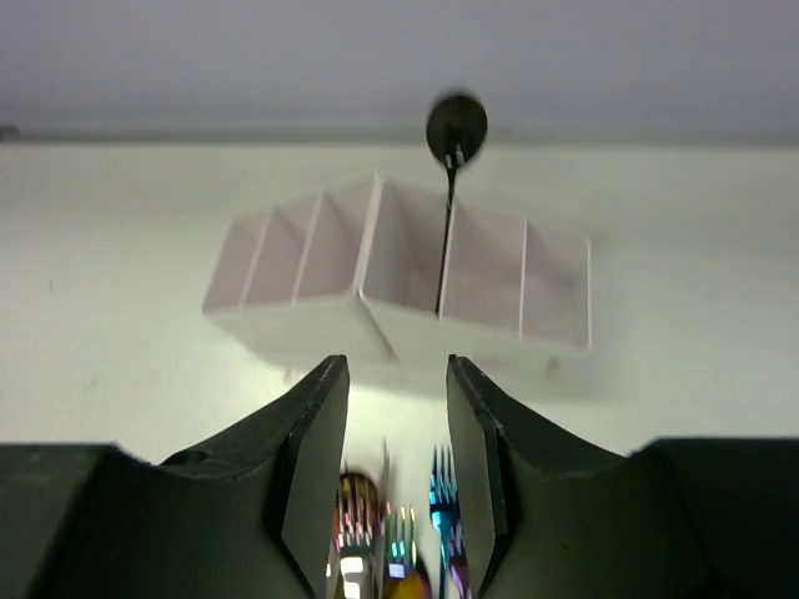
How far left/right must the TCP travel to sit in line with the black spoon near (456,127) (centimetres)? Right 3.6 cm.
How far apart are the jaw tips and the white divided container near (400,268) (centimetres)? About 22.5 cm.
